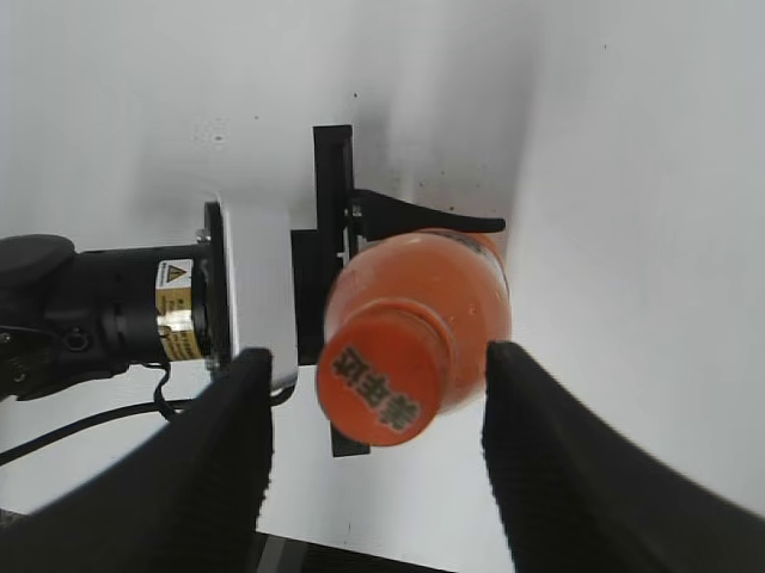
Confirm or deny: the orange cap is wider than 0.041 m.
[A] Yes
[B] No
[B]
